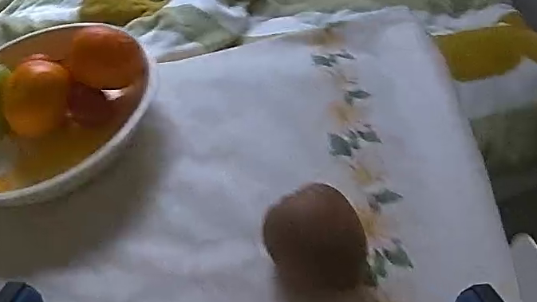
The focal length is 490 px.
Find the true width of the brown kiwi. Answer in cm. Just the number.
5.1

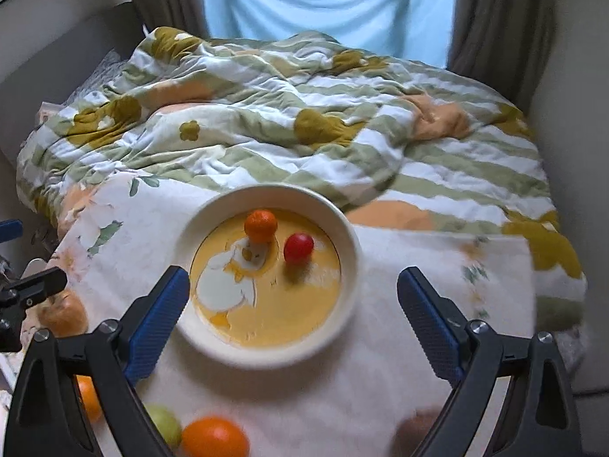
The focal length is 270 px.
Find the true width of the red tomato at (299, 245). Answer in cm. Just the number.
3.0

